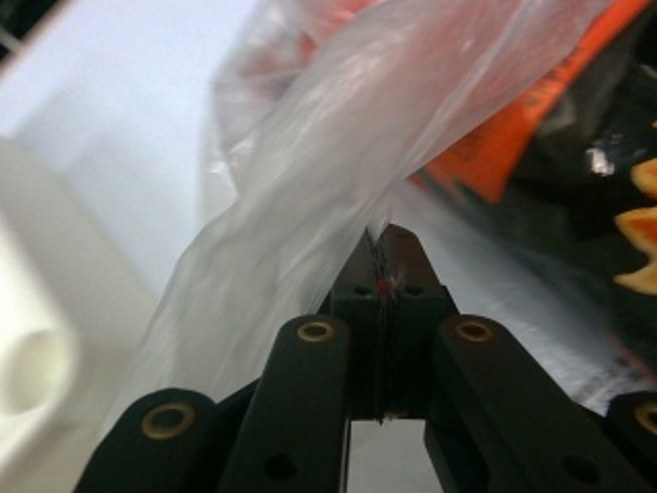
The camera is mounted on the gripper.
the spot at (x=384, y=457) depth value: 13.7 cm
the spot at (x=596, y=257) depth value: 9.6 cm
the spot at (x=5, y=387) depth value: 19.6 cm
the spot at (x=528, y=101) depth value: 10.1 cm
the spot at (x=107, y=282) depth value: 16.2 cm
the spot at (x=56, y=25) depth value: 29.0 cm
